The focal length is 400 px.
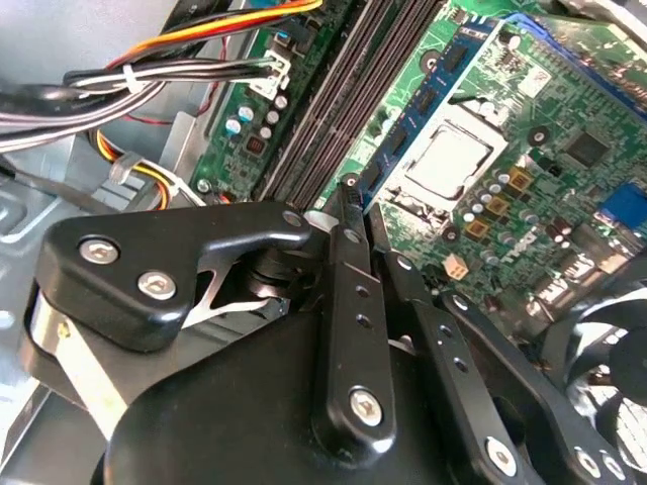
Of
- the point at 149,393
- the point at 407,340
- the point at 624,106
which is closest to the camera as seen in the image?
the point at 149,393

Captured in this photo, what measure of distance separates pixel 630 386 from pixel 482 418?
0.16 metres

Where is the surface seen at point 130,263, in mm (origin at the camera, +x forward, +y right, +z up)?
(75, -36, -5)

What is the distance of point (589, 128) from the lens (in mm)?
217

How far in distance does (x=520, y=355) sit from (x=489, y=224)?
15.6 cm

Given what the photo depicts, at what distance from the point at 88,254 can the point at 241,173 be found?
160 millimetres

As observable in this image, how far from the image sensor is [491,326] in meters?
0.12

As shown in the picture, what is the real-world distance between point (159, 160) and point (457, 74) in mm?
173

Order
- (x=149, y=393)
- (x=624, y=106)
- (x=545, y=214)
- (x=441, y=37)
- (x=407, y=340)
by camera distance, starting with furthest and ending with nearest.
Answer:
(x=545, y=214) → (x=624, y=106) → (x=441, y=37) → (x=407, y=340) → (x=149, y=393)

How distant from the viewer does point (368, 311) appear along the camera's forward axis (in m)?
0.09

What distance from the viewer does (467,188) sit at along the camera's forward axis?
9.03 inches

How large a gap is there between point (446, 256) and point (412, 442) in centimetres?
20.5

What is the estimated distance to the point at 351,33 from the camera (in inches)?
7.01

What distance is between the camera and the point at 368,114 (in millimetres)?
205

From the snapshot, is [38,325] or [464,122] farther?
[464,122]

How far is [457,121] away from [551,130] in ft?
0.18

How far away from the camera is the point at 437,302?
0.12m

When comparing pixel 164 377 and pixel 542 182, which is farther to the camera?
pixel 542 182

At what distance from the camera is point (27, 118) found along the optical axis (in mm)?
134

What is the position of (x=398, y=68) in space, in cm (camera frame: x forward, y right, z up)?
(19.4, 3.7, 8.3)

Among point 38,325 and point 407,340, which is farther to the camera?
point 407,340

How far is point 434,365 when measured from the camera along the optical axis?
0.08m

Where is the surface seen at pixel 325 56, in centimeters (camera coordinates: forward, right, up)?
(19.3, 0.1, 8.8)
